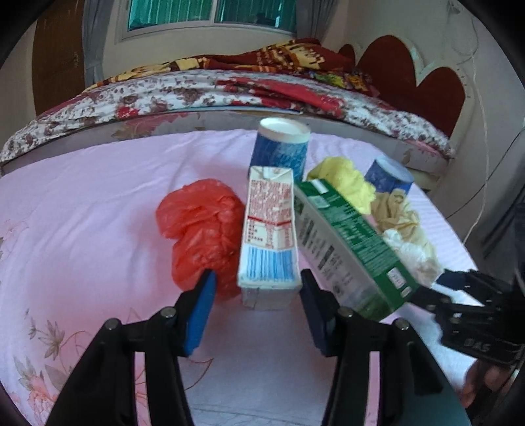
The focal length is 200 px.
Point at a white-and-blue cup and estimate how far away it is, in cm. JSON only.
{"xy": [281, 142], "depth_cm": 17.5}
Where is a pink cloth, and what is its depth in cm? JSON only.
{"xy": [99, 258], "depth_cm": 14.4}
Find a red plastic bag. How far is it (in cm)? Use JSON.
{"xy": [203, 215], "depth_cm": 13.3}
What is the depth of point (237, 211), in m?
0.140
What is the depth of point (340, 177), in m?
0.177
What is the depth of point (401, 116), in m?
0.520
